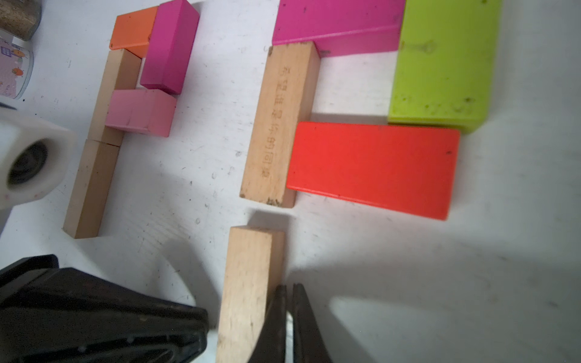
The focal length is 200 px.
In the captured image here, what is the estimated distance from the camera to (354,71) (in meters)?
0.102

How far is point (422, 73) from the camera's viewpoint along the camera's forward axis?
0.077 metres

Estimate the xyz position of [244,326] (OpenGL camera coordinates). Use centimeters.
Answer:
(-2.0, -6.2, -9.2)

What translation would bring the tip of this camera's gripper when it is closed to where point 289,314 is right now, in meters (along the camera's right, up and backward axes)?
(0.000, -0.009, -0.002)

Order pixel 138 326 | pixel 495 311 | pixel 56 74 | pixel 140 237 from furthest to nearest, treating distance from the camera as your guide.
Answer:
pixel 56 74, pixel 140 237, pixel 138 326, pixel 495 311

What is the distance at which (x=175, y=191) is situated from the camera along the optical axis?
14.2 cm

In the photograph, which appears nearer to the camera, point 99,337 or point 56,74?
point 99,337

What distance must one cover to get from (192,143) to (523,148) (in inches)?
6.52

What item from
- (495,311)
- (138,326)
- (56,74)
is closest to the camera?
(495,311)

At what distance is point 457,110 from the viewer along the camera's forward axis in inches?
2.80

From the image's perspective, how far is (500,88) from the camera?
78 millimetres

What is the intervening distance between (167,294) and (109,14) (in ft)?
0.907

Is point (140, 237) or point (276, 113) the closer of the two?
point (276, 113)

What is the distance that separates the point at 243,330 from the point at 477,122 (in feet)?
0.393

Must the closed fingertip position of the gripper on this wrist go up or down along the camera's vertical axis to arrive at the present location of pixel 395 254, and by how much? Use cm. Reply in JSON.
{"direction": "up", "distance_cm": 2.1}

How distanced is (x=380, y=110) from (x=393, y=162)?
3.0cm

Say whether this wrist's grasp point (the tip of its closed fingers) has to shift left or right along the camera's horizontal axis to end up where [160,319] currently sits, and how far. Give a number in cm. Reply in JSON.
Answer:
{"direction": "left", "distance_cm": 6.3}

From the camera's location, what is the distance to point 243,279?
0.095 metres

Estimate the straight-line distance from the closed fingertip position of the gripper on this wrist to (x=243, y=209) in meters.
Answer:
0.049

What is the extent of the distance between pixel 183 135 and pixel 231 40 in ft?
0.229

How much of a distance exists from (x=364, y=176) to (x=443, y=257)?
4.1 cm

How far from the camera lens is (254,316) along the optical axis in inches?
3.56

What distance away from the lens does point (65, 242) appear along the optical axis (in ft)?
0.647

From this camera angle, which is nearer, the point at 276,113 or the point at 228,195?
the point at 276,113

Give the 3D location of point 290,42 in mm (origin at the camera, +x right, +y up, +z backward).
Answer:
(1, 65, -104)

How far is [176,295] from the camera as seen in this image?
5.11 inches

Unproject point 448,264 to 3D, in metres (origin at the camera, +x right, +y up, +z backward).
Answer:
(0.060, -0.030, -0.077)
